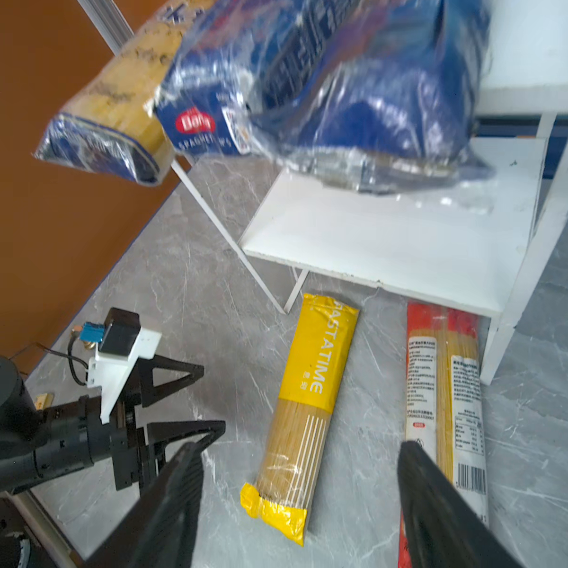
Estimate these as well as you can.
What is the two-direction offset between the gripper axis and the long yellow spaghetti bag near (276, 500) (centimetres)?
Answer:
Left by 3.4 centimetres; down by 26.7 centimetres.
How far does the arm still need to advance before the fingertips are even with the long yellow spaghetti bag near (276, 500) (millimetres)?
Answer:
Approximately 145 millimetres.
